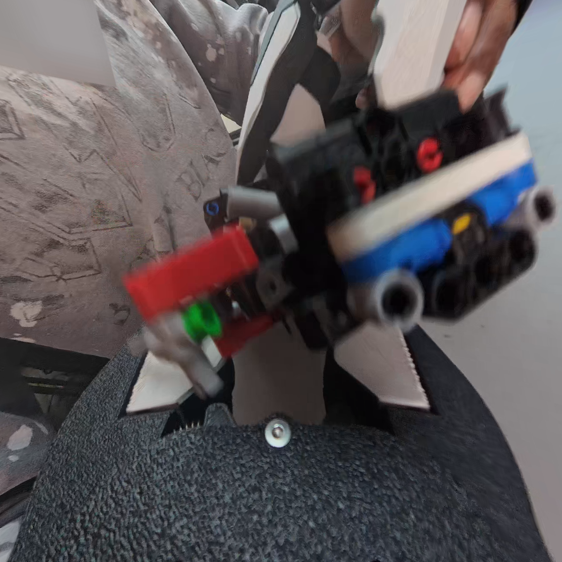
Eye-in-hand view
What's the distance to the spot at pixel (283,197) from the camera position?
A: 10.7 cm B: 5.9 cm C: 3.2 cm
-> B
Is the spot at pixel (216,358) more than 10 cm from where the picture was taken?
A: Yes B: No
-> B
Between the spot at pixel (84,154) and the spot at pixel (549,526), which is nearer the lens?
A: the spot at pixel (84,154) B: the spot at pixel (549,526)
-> B
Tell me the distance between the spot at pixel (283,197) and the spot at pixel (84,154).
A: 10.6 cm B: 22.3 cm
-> B
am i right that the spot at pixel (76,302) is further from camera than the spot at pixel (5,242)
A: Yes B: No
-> A
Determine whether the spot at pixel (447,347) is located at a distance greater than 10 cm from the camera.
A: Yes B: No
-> A
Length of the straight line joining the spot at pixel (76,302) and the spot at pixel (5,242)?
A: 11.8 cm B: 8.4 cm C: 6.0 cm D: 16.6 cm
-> C
